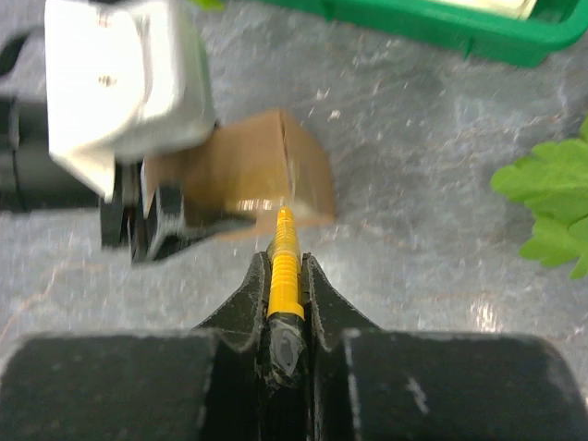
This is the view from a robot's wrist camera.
Which is the more distant of the spot at pixel column 145, row 324 and the spot at pixel column 548, row 49?
The spot at pixel column 145, row 324
Between the spot at pixel column 299, row 333 and the spot at pixel column 482, row 314, which is further from where the shot was taken?
The spot at pixel column 482, row 314
Does the spot at pixel column 438, row 307 fall at a range of less than 30 inches from the camera? (yes/no)
Yes
So how far away from us is the spot at pixel column 429, row 75 in this picture? [inches] A rough figure will do. Say it as you would aloud.
Twelve inches
Find the real distance, not the image one, between the spot at pixel column 429, row 75 and the spot at pixel column 368, row 281. [inches] A rough figure will do. Say it as you would aloud.
Seven inches
